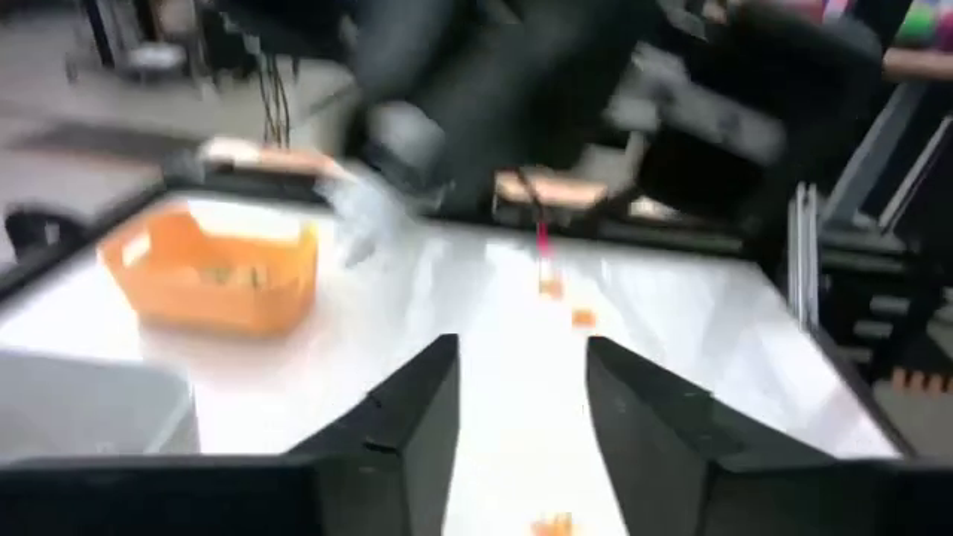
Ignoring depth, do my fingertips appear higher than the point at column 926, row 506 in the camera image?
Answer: yes
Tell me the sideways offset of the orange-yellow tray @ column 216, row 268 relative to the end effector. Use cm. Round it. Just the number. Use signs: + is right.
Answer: -26
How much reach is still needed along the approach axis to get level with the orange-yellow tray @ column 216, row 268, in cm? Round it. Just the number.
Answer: 33
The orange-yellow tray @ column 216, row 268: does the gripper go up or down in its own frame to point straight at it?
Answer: down
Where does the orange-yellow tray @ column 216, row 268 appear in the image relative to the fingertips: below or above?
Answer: above
